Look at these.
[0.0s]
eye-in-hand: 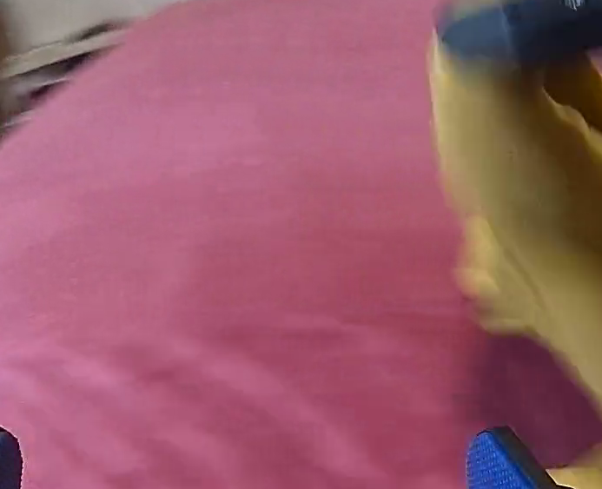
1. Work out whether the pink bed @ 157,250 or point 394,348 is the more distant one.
pink bed @ 157,250
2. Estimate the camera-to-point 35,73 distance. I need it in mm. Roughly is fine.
1763
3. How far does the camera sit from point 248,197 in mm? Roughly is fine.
487
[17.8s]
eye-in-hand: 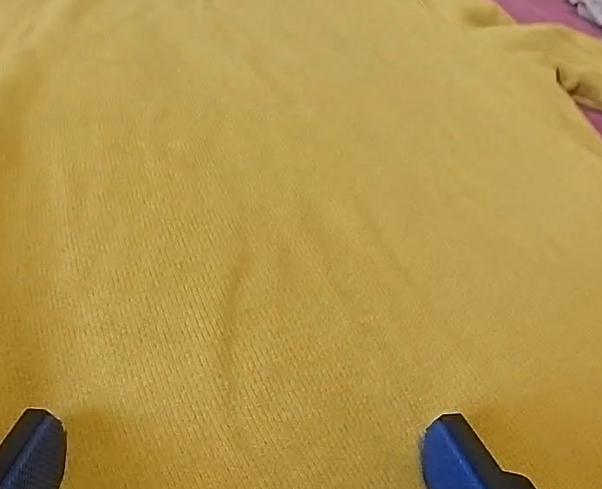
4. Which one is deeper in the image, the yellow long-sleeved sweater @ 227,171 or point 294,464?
yellow long-sleeved sweater @ 227,171
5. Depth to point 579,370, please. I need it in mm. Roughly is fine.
144
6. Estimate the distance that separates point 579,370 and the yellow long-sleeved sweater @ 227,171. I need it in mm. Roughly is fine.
129
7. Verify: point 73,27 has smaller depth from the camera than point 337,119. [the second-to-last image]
no
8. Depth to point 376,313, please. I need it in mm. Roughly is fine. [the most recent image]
145
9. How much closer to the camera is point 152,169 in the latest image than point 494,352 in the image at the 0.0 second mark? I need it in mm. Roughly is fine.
129
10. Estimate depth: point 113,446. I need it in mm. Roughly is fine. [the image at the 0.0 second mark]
288
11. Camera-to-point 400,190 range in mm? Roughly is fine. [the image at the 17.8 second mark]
188
